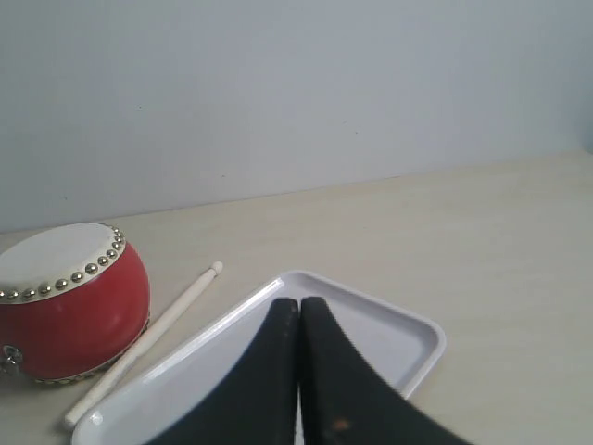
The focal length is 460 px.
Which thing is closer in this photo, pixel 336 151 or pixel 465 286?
pixel 465 286

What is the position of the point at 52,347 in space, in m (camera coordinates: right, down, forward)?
(-0.202, 0.119, 0.384)

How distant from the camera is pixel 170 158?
26.01 inches

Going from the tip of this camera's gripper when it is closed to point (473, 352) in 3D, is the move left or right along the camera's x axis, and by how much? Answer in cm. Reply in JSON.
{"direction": "right", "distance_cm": 14.3}

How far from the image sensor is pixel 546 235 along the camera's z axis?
50.6cm

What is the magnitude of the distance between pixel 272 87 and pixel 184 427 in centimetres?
58.1

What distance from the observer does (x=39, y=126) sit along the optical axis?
63.1cm

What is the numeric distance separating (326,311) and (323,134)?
1.835 ft

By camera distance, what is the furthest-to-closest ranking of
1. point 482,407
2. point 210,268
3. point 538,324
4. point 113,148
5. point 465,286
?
point 113,148 > point 210,268 > point 465,286 > point 538,324 > point 482,407

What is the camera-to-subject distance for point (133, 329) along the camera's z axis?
429mm

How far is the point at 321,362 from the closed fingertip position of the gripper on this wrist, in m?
0.036

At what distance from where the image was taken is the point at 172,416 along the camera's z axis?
0.357 meters

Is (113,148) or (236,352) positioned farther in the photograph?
(113,148)

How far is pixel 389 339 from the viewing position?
0.399 meters

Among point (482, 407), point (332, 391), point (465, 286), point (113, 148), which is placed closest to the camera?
point (332, 391)

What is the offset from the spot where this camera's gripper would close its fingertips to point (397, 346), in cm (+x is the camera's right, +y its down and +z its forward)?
(8.5, 8.7, 27.1)

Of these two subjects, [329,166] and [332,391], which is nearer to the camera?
[332,391]

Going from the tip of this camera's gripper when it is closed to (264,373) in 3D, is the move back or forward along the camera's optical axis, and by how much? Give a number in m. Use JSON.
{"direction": "back", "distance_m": 0.040}

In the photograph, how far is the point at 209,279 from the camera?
0.516 meters

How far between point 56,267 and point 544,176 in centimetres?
60.1

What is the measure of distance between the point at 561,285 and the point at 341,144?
333 millimetres

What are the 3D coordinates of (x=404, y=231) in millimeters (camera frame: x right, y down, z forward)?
(132, 32, 552)

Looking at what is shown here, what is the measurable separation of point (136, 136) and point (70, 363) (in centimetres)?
33.9

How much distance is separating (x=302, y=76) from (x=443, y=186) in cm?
24.8

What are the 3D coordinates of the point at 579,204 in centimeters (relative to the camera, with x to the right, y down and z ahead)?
(34.2, 0.0, 55.5)

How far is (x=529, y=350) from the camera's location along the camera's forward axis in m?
0.367

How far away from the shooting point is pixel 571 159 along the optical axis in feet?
2.191
